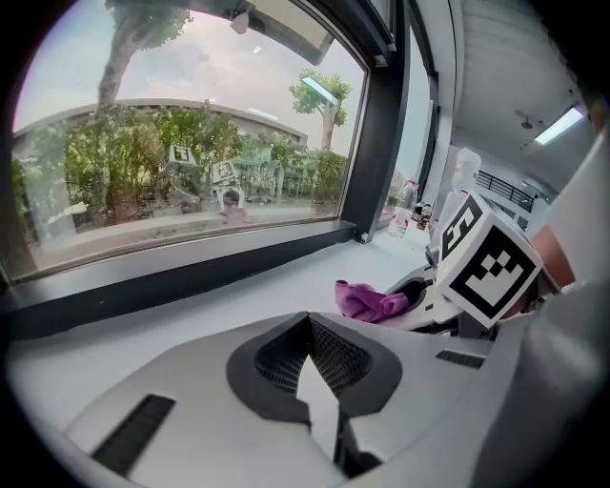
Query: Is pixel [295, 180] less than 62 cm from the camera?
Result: yes
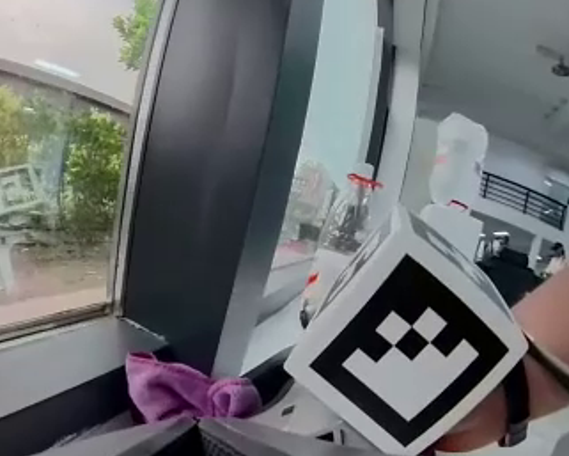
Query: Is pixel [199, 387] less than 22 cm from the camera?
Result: yes
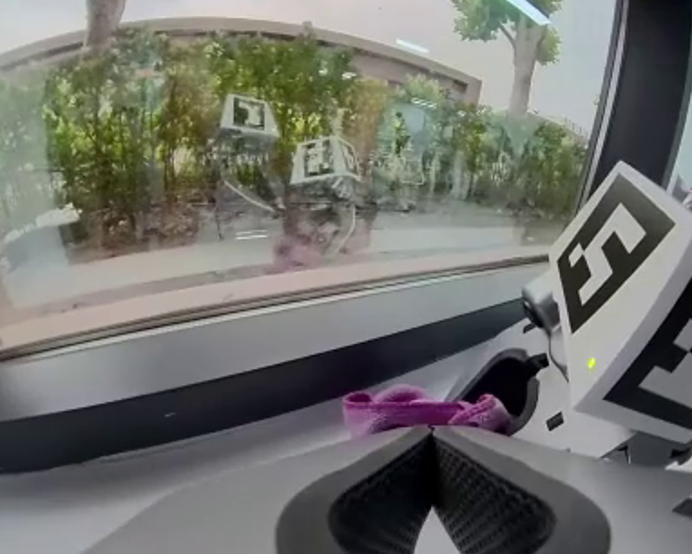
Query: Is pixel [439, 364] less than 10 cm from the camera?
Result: no
